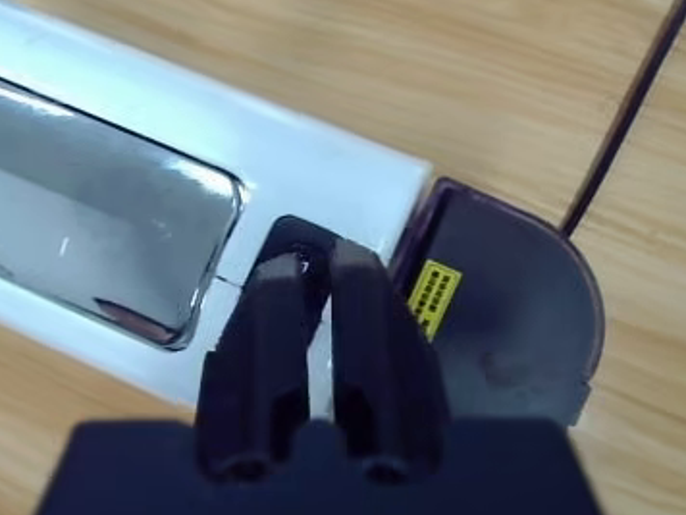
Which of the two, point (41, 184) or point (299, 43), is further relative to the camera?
point (299, 43)

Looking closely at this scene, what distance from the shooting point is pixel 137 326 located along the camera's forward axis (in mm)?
148

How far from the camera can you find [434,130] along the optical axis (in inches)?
14.06

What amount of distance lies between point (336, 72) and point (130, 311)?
0.26m

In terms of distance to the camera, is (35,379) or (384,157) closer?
(384,157)

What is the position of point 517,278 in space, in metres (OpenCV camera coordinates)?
(0.056, 0.007, 0.188)

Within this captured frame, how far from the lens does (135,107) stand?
0.513ft

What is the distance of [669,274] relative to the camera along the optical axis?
0.34 meters

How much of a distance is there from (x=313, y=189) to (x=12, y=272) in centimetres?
8.6

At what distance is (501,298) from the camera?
0.19m

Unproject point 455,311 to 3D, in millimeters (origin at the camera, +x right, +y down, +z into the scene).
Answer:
(37, 18, 190)

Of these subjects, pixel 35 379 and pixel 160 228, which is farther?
pixel 35 379

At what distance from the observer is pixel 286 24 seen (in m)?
0.37

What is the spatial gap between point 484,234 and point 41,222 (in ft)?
0.43

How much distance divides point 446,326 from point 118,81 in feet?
0.41

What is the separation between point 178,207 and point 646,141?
30.0 cm

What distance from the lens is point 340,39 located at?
364 mm

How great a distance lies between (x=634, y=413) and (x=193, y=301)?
0.996ft

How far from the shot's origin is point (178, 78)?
0.555 feet

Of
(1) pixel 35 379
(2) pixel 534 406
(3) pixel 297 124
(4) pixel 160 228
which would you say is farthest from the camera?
(1) pixel 35 379

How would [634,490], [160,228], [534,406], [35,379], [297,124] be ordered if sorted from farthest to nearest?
[35,379]
[634,490]
[534,406]
[297,124]
[160,228]

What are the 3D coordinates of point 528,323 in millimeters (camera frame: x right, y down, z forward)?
(60, 21, 187)

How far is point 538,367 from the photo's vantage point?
187 mm
